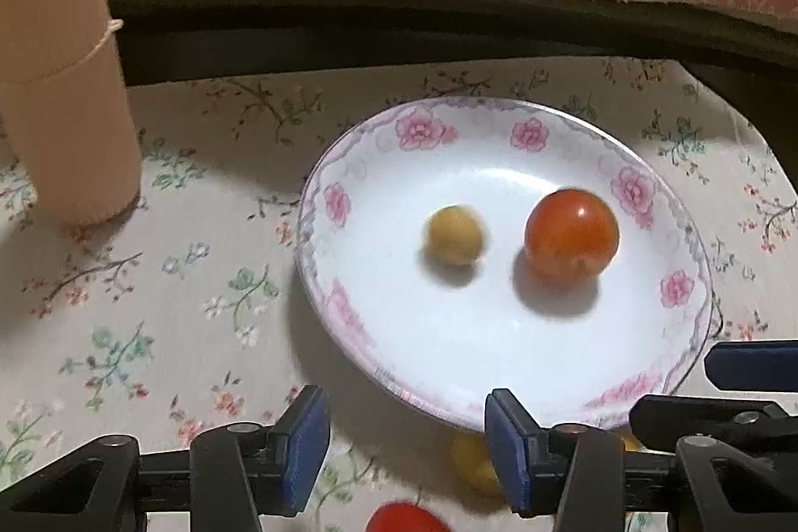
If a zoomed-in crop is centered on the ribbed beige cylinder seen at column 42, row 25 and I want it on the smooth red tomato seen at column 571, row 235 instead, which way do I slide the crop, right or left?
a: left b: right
b: right
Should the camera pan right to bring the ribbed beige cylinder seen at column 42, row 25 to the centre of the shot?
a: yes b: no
b: no
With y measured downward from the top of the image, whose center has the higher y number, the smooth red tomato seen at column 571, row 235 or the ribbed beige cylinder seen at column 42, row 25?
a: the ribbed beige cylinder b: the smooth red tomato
b: the smooth red tomato
